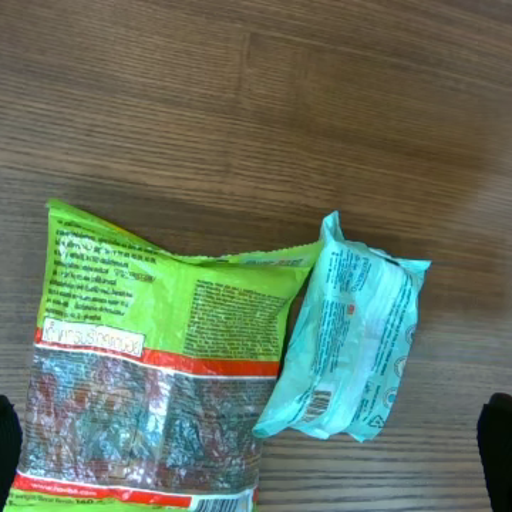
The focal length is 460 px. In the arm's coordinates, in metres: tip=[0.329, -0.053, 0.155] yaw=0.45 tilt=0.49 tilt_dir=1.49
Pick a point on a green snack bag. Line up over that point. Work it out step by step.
Green snack bag: at (160, 326)
Going straight down, the gripper lands at: (175, 314)
Gap right in the picture ≈ -0.007 m
Gap up in the picture ≈ -0.005 m
Picture right, in the arm's axes = (cos(yaw), sin(yaw)) = (cos(0.45), sin(0.45)) = (0.900, 0.435)
Picture up, in the arm's axes = (-sin(yaw), cos(yaw)) = (-0.435, 0.900)
Move = gap right * picture right + gap up * picture up = -0.007 * (0.900, 0.435) + (-0.005) * (-0.435, 0.900) = (-0.004, -0.008) m
Target = tip + move = (0.329, -0.053) + (-0.004, -0.008) = (0.325, -0.061) m
Length of the move = sqrt((-0.004)^2 + (-0.008)^2) = 0.009 m
Lined up to begin with (within 0.02 m)? 0.009 < 0.02, so yes
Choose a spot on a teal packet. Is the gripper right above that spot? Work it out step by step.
Teal packet: at (337, 386)
Going straight down, the gripper lands at: (175, 314)
Gap right in the picture ≈ 0.086 m
Gap up in the picture ≈ -0.040 m
Picture right, in the arm's axes = (cos(yaw), sin(yaw)) = (cos(0.45), sin(0.45)) = (0.900, 0.435)
Picture up, in the arm's axes = (-sin(yaw), cos(yaw)) = (-0.435, 0.900)
Move = gap right * picture right + gap up * picture up = 0.086 * (0.900, 0.435) + (-0.040) * (-0.435, 0.900) = (0.095, 0.001) m
Target = tip + move = (0.329, -0.053) + (0.095, 0.001) = (0.424, -0.052) m
Length of the move = sqrt(0.095^2 + 0.001^2) = 0.095 m
Lined up (within 0.02 m)? 0.095 >= 0.02, so no
